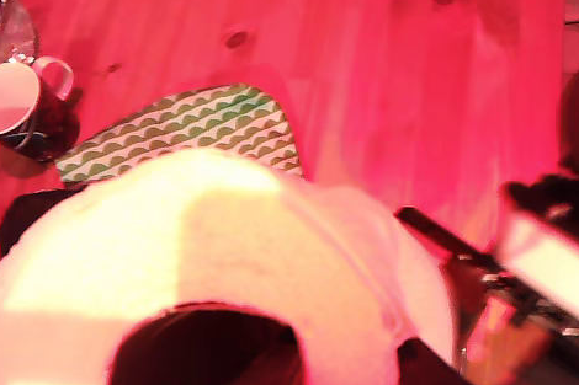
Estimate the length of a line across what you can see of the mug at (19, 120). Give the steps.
True size ≈ 9.3 cm
Edge pixels: (15, 61), (22, 154)
Size in pixels = √((22 − 15)² + (154 − 61)²) = 93 px
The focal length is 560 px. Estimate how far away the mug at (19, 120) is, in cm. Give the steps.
Distance = focal length × true size / size in pixels = 560 × 9.3 / 93 = 56.0 cm
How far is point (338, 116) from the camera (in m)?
0.570
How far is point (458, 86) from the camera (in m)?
0.560
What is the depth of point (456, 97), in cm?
55.6
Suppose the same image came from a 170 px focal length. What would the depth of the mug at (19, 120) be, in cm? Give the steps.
Distance = focal length × true size / size in pixels = 170 × 9.3 / 93 = 17.0 cm
